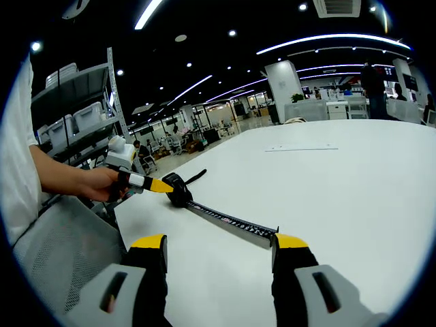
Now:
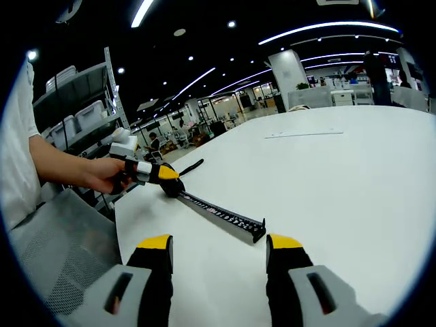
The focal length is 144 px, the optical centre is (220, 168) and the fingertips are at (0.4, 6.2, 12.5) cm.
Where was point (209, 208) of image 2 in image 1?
[223, 217]
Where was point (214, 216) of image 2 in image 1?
[229, 225]
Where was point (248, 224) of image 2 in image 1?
[264, 231]
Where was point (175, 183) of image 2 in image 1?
[183, 193]
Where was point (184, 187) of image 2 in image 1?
[192, 196]
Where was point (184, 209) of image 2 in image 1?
[195, 218]
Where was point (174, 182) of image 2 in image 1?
[182, 192]
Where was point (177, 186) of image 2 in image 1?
[185, 195]
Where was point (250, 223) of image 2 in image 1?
[265, 230]
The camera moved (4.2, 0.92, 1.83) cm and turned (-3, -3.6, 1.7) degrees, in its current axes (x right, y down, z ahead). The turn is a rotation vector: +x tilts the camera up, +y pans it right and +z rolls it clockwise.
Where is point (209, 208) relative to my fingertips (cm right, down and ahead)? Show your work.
In image 1: (223, 217)
Lens distortion: small
With the camera's turn undone = (223, 217) rotated by (3, 3.6, -1.7) degrees = (233, 209)
Disparity in x = 233 - 209 = 24 px
Pixels from centre = 233 - 220 = 13 px
Depth = (focal length * move right - pixels from centre * move ahead) / disparity = (144 * 4.2 - 13 * 1.83) / 24 = (604.8 - 23.79) / 24 = 581.01 / 24 = 24.2 cm
Right of the camera = (x - centre x) * depth / focal length = (209 - 220) * 24.2 / 144 = -1.8 cm
Down from the camera = (y - centre y) * depth / focal length = (208 - 168) * 24.2 / 144 = 6.7 cm
Offset = (right, down, depth) - fingertips = (-1.8, 6.7, 24.2) - (0.4, 6.2, 12.5) = (-2.2, 0.5, 11.7) cm
Is that point where the fingertips would close? no
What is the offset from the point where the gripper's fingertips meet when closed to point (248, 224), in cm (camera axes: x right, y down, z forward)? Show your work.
In image 1: (264, 231)
Lens distortion: too large to triangulate
Estimated depth ~ 17.1 cm
Right of the camera ~ 3.6 cm
Down from the camera ~ 7.1 cm
Offset = (right, down, depth) - fingertips = (3.6, 7.1, 17.1) - (0.4, 6.2, 12.5) = (3.2, 0.9, 4.6) cm
Is that point where the fingertips would close? no
